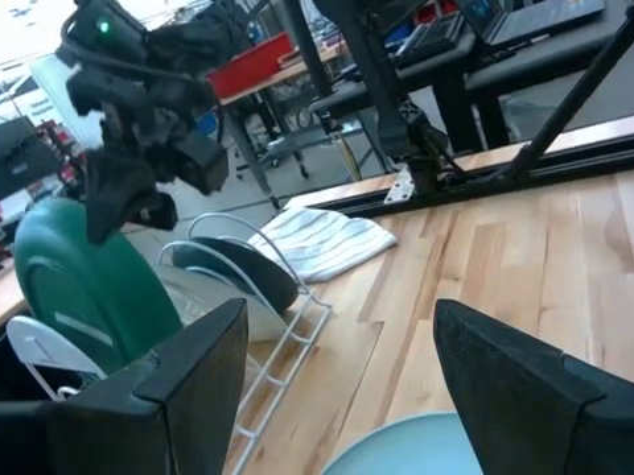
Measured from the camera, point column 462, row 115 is 1149mm away.
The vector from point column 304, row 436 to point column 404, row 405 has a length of 111mm.
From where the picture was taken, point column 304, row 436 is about 449mm away.
